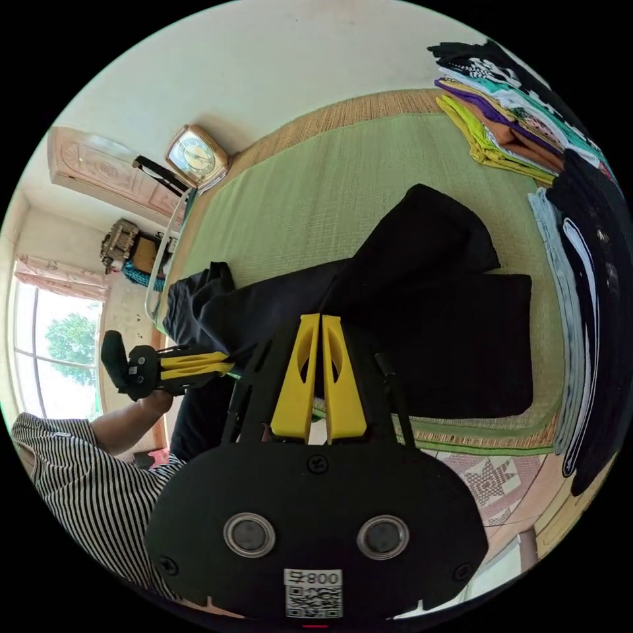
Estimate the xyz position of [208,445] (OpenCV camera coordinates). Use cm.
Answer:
(-29.9, 32.8, 37.5)

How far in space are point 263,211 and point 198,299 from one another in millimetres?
335

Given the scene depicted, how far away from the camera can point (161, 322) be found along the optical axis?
83.6cm

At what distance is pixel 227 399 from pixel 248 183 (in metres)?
0.78

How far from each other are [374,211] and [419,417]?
36.9 centimetres

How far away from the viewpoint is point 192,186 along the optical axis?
2.910 ft

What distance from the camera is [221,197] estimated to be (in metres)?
0.71

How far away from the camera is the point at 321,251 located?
36.7cm

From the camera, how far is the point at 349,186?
14.08 inches

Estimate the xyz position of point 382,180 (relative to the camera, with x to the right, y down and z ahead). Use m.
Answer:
(0.134, -0.306, 0.318)

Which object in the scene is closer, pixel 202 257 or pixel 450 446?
pixel 450 446

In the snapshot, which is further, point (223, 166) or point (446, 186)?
point (223, 166)

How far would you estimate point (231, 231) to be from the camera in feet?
1.89

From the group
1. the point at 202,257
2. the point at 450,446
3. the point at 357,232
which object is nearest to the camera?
the point at 450,446

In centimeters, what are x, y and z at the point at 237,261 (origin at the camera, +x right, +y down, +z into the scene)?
(-25.3, -18.6, 51.7)

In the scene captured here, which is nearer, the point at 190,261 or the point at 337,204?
the point at 337,204

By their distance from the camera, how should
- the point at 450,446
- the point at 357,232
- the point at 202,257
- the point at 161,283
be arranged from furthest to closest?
the point at 161,283 > the point at 202,257 > the point at 357,232 > the point at 450,446

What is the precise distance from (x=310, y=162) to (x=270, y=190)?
0.519 feet

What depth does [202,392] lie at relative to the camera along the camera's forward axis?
1.482ft

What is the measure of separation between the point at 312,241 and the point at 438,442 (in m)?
0.44

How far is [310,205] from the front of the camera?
404 millimetres

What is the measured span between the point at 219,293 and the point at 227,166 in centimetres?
88.4

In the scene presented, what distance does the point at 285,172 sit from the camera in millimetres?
482
